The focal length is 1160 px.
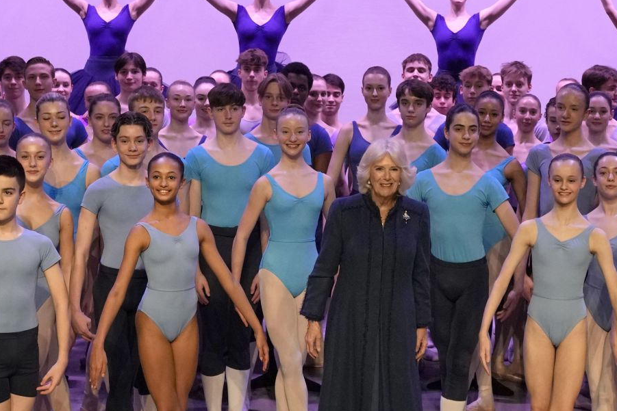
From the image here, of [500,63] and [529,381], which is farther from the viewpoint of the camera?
[500,63]

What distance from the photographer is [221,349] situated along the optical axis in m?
5.03

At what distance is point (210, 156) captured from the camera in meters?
5.04

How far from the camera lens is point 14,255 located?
3.90 meters

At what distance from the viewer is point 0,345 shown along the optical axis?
388 centimetres

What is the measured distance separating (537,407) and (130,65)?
3.04m

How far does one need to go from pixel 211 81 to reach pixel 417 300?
2.26 meters

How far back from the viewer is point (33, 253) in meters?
3.93

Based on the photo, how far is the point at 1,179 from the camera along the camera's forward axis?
386cm

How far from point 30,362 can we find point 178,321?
1.66 feet

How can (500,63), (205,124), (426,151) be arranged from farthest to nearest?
(500,63), (205,124), (426,151)

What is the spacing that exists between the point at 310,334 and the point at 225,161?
116 centimetres

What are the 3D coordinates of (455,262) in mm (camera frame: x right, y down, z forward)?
(605, 235, 4746)

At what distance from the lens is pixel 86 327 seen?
4.54 m

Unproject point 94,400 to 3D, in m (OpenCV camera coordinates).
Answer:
(-0.97, 0.89, 5.35)

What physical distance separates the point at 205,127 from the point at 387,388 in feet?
8.07

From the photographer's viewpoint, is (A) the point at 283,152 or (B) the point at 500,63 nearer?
(A) the point at 283,152

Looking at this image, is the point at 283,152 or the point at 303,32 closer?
the point at 283,152

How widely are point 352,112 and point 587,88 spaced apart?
2.49 m

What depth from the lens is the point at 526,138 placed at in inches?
228

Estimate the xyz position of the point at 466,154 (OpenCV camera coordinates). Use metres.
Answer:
(0.66, -0.21, 4.77)

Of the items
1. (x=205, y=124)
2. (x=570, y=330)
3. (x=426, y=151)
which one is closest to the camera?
(x=570, y=330)

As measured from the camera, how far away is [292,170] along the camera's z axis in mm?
4788
